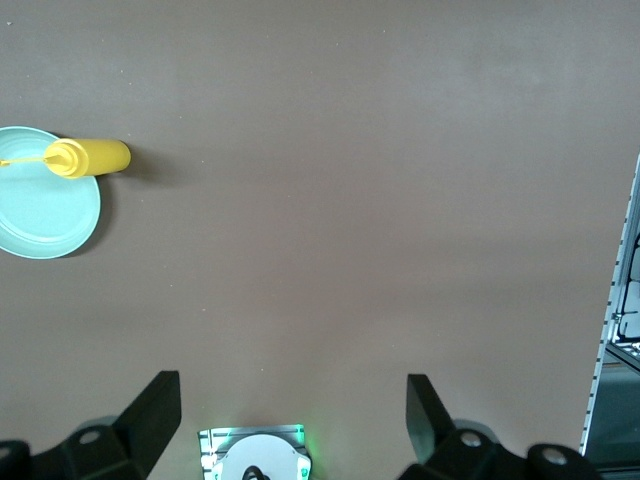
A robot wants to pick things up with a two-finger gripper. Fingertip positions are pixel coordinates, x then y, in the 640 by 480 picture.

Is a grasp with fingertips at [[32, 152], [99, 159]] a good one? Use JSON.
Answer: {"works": true}

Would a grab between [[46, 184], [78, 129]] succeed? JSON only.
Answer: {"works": true}

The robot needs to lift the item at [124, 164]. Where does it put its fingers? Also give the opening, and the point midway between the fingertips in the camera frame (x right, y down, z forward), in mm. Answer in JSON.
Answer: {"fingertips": [[64, 134], [74, 183]], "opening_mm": 57, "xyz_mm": [-300, -97, 454]}

